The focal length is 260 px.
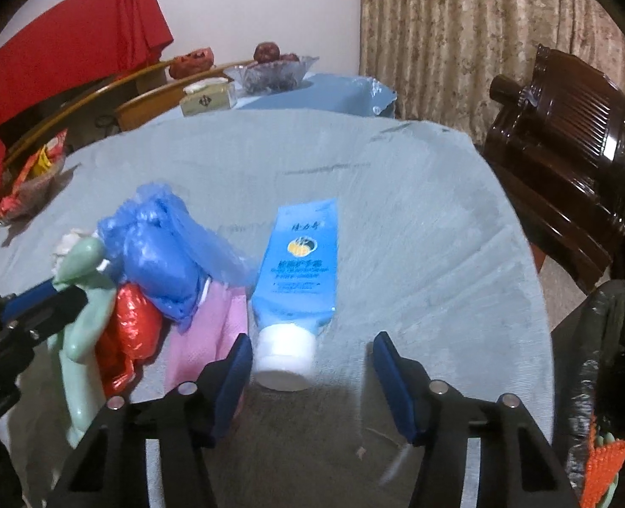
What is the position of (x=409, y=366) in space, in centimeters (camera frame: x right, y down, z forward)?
(3.5, 4.0, 8.4)

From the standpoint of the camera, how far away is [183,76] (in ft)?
3.280

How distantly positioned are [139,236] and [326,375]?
11.9cm

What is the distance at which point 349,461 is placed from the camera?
8.6 centimetres

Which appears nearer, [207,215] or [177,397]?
[177,397]

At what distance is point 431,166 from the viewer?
9.70 inches

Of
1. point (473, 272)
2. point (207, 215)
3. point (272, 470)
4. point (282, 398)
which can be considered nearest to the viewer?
point (272, 470)

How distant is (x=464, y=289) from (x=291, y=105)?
492 millimetres

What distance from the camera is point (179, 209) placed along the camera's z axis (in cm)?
14.1

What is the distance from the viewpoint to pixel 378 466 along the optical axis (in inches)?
3.24

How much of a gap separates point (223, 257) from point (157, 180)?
0.225 m

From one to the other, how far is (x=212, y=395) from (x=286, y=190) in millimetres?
191

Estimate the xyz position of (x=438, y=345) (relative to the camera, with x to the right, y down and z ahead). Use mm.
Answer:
(66, 47, 118)

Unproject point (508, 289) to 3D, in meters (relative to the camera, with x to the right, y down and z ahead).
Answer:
(0.117, 0.019, 0.123)

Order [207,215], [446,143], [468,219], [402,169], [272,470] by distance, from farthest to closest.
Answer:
[446,143]
[402,169]
[207,215]
[468,219]
[272,470]

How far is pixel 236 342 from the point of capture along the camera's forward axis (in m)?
0.100

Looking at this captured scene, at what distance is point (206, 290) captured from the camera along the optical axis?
0.125m

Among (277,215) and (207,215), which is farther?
(207,215)

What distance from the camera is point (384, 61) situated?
1749 millimetres

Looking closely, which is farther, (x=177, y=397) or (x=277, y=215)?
(x=277, y=215)

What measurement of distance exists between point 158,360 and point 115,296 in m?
0.045

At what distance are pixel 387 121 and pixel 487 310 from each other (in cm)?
31.4

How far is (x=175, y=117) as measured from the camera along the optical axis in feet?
1.798
